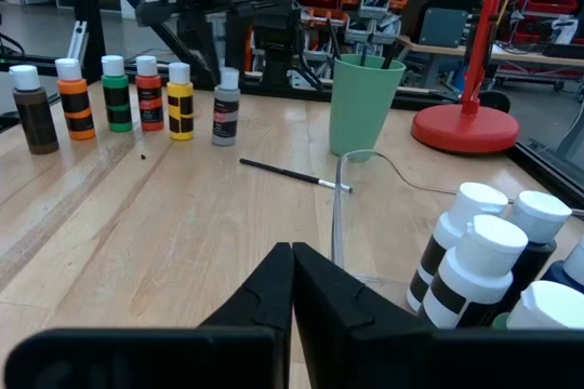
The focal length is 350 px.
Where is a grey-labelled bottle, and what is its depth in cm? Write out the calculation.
Location: (226, 93)
Edges: (224, 145), (228, 67)
Size in the image = sqrt((228 - 224)^2 + (145 - 67)^2) = 78 px
True size: about 10.5 cm
Depth = focal length * true size / size in the image = 350 * 10.5 / 78 = 47.1 cm
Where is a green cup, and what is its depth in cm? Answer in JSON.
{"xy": [366, 84], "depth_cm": 41.8}
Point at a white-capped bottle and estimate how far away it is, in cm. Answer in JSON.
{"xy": [472, 282], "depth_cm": 18.6}
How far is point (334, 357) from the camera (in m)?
0.07
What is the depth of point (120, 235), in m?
0.32
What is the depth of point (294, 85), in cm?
69.6
